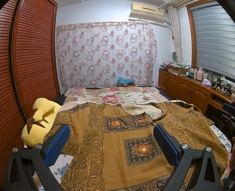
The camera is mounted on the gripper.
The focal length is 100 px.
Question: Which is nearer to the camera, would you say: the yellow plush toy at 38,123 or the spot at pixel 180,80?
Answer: The yellow plush toy at 38,123, I think.

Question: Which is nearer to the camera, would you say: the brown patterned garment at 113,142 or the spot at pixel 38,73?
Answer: The brown patterned garment at 113,142, I think.

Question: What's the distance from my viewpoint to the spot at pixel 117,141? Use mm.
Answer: Around 280 millimeters.

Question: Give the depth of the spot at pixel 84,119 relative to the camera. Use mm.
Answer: Roughly 325 millimeters from the viewpoint.

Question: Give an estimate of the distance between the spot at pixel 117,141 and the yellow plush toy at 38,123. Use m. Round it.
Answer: Straight line: 0.46 meters.

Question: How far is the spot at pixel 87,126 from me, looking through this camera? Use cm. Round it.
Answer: Estimated at 30 centimeters.

